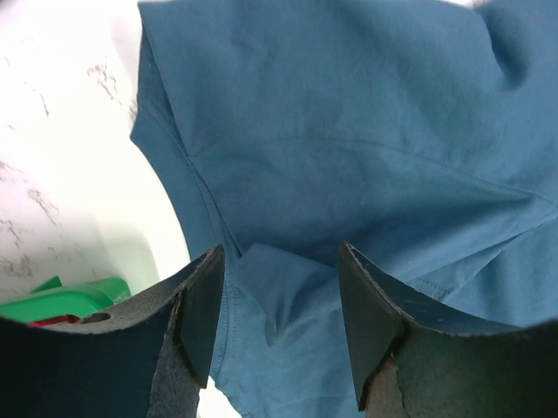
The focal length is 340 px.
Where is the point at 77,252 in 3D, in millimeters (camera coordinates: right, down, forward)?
(-133, 27, 218)

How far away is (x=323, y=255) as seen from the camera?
0.725 feet

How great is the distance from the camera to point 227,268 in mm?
222

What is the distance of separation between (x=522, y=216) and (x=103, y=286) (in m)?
0.253

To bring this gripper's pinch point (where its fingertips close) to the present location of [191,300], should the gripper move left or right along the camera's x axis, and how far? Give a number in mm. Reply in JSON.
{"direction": "left", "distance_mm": 24}

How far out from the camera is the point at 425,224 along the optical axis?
21.0 cm

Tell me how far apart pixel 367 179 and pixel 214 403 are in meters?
0.191

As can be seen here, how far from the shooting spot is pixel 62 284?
0.221m

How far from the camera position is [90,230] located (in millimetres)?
216

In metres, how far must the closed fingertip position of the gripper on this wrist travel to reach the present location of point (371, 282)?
0.055

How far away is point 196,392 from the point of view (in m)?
0.104

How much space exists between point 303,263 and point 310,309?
1.07 inches

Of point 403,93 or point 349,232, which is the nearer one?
point 403,93

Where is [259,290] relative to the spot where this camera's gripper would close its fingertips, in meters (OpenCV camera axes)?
(-0.011, 0.024, 0.032)

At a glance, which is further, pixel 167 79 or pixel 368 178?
pixel 368 178

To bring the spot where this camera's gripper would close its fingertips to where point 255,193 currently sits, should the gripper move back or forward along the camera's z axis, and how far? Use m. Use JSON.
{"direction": "forward", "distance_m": 0.063}

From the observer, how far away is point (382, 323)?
0.277 ft

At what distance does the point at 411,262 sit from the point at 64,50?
0.772 feet

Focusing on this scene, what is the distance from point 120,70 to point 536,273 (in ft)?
0.997

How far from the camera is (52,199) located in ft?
0.693

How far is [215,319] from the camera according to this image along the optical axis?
5.08 inches

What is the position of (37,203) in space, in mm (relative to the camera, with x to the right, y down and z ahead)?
(-154, -4, 211)

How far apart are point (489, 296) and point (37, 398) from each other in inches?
10.27

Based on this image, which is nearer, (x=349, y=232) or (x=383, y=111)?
(x=383, y=111)

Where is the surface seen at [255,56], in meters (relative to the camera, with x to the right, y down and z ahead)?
(-0.016, -0.090, 0.198)
